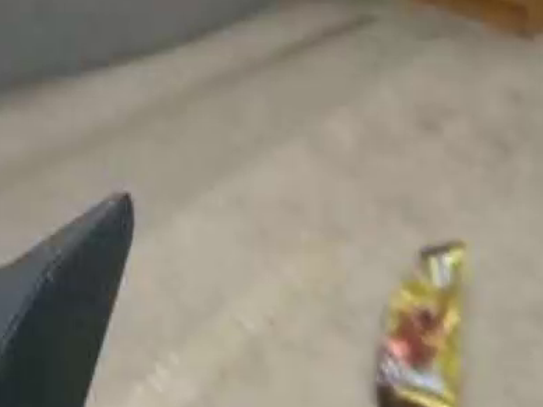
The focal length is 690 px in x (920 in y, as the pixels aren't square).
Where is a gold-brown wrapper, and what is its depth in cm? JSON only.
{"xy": [422, 327], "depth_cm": 65.8}
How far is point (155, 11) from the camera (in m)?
1.14
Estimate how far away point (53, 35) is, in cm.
99.7
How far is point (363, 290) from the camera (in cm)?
71.9
